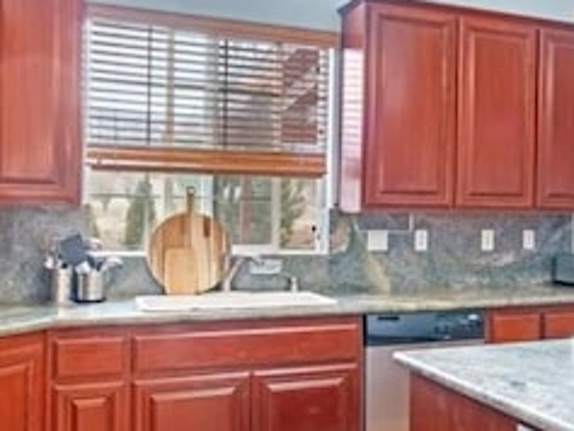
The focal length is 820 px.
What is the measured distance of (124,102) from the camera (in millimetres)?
3994

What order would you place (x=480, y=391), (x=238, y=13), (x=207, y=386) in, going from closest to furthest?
(x=480, y=391) → (x=207, y=386) → (x=238, y=13)

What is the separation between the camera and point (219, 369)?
3.50 m

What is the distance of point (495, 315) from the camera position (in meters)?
3.85

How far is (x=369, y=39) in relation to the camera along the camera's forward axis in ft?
13.0

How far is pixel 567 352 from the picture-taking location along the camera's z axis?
2.32m

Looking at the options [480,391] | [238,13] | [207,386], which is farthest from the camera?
[238,13]

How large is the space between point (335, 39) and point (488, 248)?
1.43 meters

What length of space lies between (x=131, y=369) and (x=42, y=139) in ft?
3.24

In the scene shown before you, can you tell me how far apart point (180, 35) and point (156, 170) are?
2.15 ft

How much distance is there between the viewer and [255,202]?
4226 millimetres

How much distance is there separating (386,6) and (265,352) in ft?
5.72

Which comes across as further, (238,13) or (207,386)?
(238,13)

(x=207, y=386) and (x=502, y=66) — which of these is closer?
(x=207, y=386)

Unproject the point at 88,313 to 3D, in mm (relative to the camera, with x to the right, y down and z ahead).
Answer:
(-759, 385, 3442)

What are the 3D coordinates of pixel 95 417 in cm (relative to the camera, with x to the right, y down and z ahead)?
(-71, 78, 337)

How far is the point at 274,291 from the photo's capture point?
13.4 feet

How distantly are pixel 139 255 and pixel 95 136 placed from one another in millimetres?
580

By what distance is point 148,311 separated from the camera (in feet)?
11.3

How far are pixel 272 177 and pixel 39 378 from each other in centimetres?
149

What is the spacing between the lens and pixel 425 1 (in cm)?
420

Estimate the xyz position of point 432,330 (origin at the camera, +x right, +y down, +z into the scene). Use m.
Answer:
(0.68, 0.53, 3.77)

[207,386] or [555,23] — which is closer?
[207,386]
